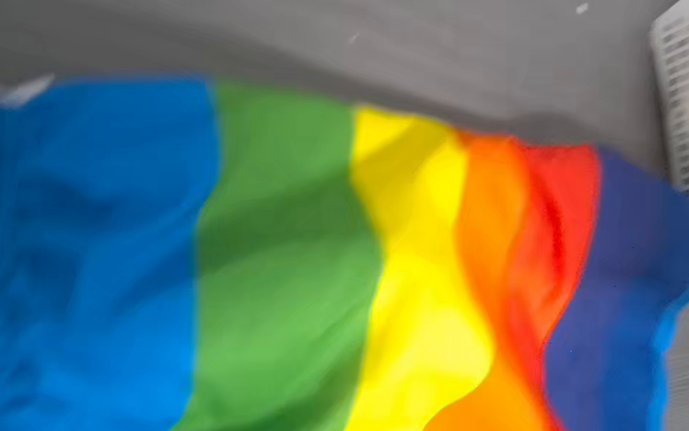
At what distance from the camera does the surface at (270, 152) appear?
I'd estimate 19.8 centimeters.
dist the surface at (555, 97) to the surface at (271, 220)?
The distance is about 30.2 centimeters.
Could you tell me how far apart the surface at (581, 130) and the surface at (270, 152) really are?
Around 32.0 centimeters, point to point.
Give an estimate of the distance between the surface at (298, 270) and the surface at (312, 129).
Estimated: 5.8 centimeters.
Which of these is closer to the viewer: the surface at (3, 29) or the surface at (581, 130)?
The surface at (3, 29) sits closer.
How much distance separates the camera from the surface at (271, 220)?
Estimated at 19.3 centimeters.
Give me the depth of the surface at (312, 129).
About 20.9 centimeters.
